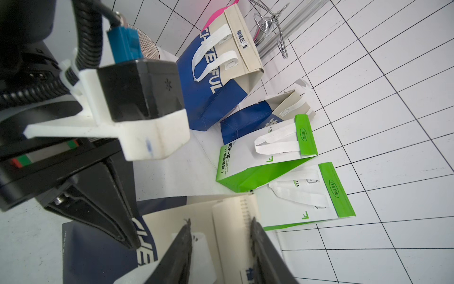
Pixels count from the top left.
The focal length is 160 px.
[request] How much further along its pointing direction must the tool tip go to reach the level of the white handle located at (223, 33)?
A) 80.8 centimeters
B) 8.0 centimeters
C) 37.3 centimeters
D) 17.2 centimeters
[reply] C) 37.3 centimeters
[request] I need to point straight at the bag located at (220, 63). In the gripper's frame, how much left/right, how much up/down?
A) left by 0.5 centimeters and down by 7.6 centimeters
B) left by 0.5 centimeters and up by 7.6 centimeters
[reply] B) left by 0.5 centimeters and up by 7.6 centimeters
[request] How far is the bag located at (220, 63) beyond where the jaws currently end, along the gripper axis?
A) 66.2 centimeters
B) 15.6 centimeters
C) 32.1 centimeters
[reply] C) 32.1 centimeters
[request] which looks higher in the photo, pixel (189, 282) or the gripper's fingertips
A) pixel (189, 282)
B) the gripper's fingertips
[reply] B) the gripper's fingertips
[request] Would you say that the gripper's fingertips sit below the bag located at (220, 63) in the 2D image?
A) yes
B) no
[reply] A) yes
